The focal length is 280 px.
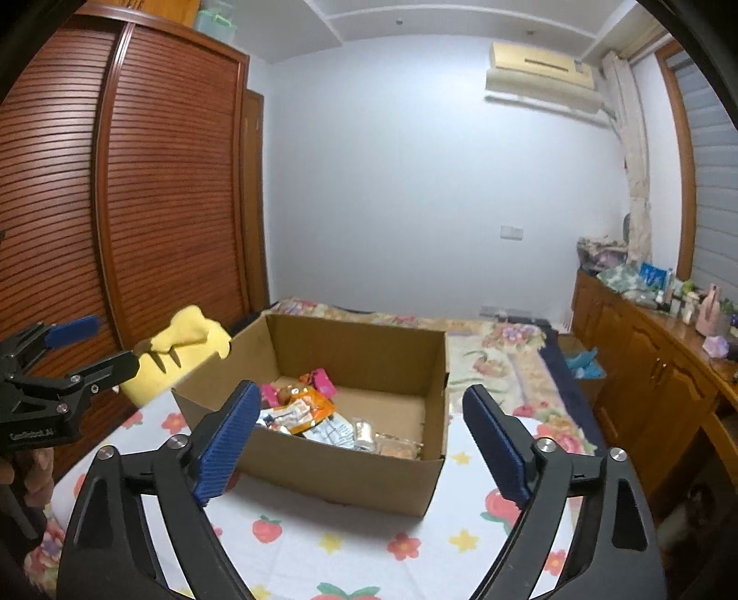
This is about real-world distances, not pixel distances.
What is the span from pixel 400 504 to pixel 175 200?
103.7cm

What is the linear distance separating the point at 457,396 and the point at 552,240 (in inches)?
57.03

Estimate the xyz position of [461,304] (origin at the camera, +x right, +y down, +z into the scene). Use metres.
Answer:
(0.713, -0.017, 1.918)

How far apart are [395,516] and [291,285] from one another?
213.8cm

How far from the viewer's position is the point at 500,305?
184.0 centimetres

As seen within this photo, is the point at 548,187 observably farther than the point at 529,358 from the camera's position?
Yes

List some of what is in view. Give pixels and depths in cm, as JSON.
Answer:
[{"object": "yellow plush toy", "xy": [183, 342], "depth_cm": 64.5}, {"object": "open cardboard box", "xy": [323, 475], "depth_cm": 22.6}]

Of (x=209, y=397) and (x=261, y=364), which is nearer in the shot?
(x=209, y=397)

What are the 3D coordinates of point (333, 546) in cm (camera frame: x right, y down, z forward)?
(-2.6, 23.1, 20.2)

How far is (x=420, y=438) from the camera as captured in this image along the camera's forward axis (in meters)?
0.34

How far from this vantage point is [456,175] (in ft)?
5.32

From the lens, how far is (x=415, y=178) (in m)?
1.70

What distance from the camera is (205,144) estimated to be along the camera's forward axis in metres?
0.85

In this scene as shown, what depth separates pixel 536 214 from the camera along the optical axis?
1548mm

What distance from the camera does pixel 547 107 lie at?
124.2 cm

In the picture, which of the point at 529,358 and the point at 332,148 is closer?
the point at 529,358

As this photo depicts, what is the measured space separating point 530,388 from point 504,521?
72.2 centimetres

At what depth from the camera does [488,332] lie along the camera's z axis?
1.17 meters
